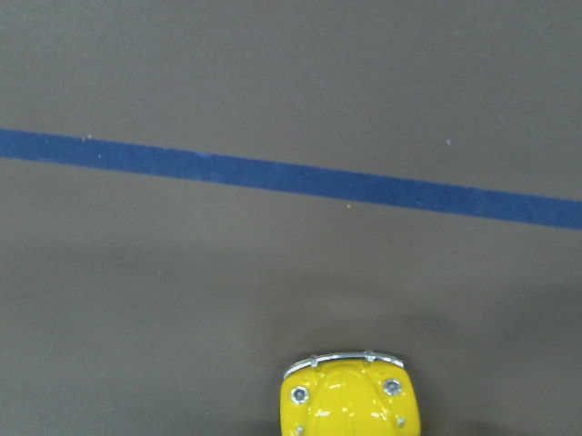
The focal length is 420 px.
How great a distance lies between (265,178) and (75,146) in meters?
0.065

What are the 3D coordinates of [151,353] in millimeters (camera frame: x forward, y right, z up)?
(157, -52, -50)

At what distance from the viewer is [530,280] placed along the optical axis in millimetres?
147

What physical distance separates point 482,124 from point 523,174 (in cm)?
2.2

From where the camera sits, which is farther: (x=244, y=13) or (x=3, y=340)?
(x=3, y=340)

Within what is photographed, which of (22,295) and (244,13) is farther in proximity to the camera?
(22,295)

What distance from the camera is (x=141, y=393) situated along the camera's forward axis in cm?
16.2

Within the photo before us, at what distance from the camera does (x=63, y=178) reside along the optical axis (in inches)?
5.68

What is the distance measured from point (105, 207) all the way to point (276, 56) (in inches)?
3.03

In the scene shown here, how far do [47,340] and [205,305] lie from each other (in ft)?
0.205

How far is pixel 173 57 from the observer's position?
5.26 inches

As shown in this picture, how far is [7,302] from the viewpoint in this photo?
0.507 feet

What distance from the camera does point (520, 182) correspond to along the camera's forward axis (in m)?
0.140

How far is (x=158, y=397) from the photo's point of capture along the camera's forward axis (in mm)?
162

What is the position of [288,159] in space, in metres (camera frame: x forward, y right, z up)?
(0.141, -0.001, 0.020)

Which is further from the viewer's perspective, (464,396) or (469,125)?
(464,396)

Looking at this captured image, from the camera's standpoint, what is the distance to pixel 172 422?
0.164m

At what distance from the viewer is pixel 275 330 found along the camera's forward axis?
15.3cm

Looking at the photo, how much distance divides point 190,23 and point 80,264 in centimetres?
9.1

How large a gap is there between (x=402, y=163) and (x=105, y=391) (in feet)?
0.455

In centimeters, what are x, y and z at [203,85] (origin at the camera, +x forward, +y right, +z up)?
(13.6, -2.8, 4.3)
